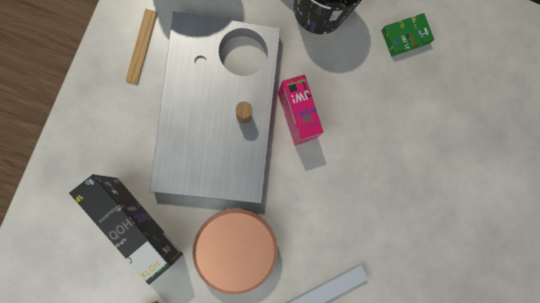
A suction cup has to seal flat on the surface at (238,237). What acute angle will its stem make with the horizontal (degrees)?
90 deg.
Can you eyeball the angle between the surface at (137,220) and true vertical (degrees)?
1 deg.
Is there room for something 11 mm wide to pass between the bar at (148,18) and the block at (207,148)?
Yep.
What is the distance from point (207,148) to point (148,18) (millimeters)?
159 mm.
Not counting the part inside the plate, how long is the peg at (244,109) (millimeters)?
31 mm.
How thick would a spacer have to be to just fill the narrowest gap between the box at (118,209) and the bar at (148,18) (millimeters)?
103 mm.
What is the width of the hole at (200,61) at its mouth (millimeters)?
13 mm.
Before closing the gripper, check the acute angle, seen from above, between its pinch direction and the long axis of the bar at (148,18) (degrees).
78 deg.
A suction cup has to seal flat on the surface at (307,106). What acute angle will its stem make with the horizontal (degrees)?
90 deg.
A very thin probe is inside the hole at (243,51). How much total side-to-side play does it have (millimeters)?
52 mm.
